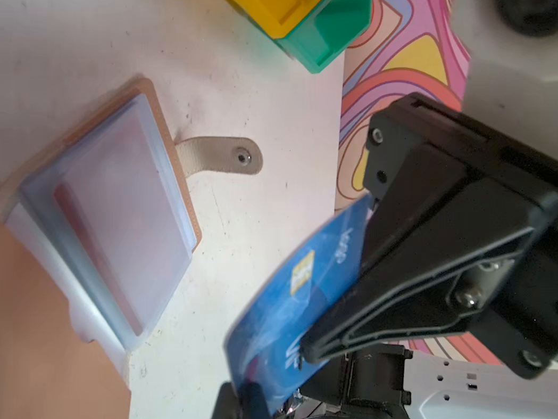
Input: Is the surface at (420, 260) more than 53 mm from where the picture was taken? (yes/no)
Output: Yes.
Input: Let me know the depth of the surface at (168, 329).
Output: Around 213 mm.
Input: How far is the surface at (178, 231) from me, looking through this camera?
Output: Around 197 mm.
